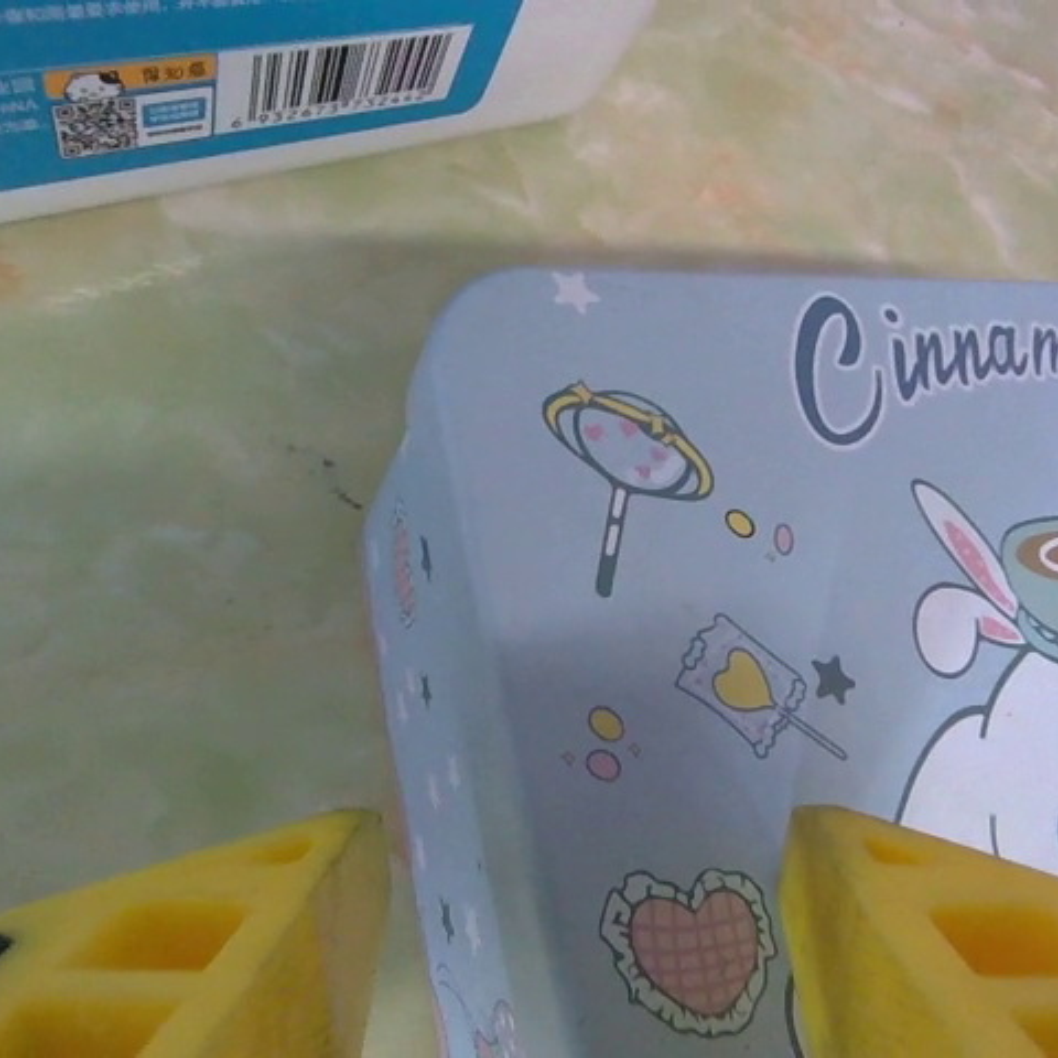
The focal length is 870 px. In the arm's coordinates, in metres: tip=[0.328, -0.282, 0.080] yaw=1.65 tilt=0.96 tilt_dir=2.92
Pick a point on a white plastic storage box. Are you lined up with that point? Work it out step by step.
White plastic storage box: pixel (199, 89)
Spot straight below the gripper: (583, 799)
Gap right in the image ~ -0.058 m
Gap up in the image ~ 0.112 m
Image right, in the arm's axes = (cos(yaw), sin(yaw)) = (cos(1.65), sin(1.65)) = (-0.079, 0.997)
Image up, in the arm's axes = (-sin(yaw), cos(yaw)) = (-0.997, -0.079)
Move = gap right * image right + gap up * image up = -0.058 * (-0.079, 0.997) + 0.112 * (-0.997, -0.079) = (-0.107, -0.067) m
Target = tip + move = (0.328, -0.282) + (-0.107, -0.067) = (0.221, -0.349) m
Distance to move = sqrt((-0.107)**2 + (-0.067)**2) = 0.126 m
Lined up (within 0.02 m)? 0.126 >= 0.02, so no
